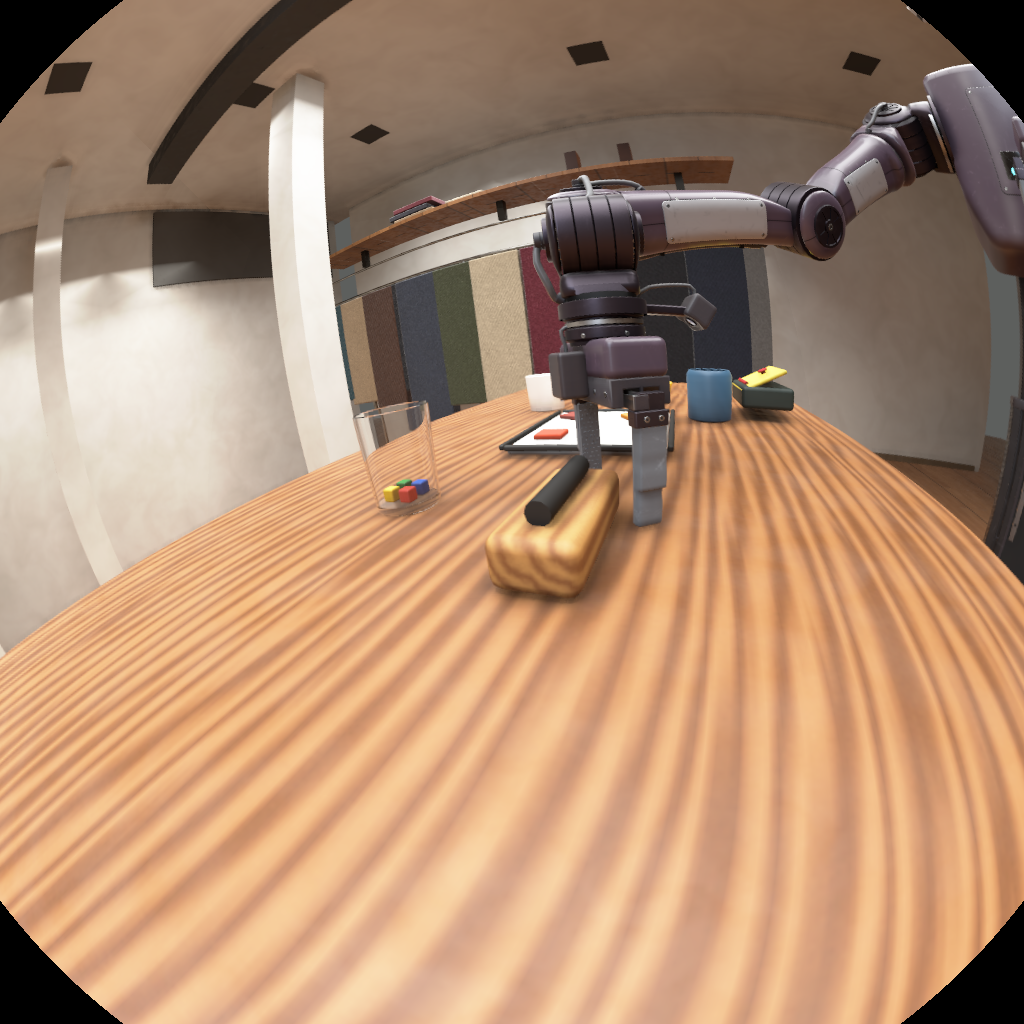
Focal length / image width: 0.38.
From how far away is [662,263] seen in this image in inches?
81.17

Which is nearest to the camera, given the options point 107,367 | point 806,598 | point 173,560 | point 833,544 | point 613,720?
point 613,720

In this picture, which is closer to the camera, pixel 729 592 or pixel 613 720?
pixel 613 720

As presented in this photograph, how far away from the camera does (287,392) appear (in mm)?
3825

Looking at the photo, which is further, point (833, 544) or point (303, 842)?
point (833, 544)

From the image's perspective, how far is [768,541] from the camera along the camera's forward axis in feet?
0.732

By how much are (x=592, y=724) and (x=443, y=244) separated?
450.5 centimetres

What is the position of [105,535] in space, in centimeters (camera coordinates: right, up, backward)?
(-272.7, -15.8, -156.5)

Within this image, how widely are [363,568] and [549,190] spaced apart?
127.19 inches

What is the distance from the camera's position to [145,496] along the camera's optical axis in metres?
2.400

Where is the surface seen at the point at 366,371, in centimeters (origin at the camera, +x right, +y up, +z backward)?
(-139.4, 134.6, -336.9)

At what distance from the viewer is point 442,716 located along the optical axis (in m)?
0.139

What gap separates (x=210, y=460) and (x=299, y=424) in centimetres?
196.3

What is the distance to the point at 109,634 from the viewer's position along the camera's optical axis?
18.6 centimetres

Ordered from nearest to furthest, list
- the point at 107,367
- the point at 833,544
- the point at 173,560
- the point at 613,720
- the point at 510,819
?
the point at 510,819 → the point at 613,720 → the point at 833,544 → the point at 173,560 → the point at 107,367

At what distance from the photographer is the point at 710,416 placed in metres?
0.558

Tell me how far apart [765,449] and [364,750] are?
0.505m

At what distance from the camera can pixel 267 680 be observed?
0.158m

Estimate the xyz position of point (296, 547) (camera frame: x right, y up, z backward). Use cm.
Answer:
(-19.2, -3.2, -30.8)

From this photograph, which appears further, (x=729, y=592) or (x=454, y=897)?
(x=729, y=592)

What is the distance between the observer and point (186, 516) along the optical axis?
2.822 m

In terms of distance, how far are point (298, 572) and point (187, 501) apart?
392.7cm

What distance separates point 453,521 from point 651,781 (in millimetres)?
253
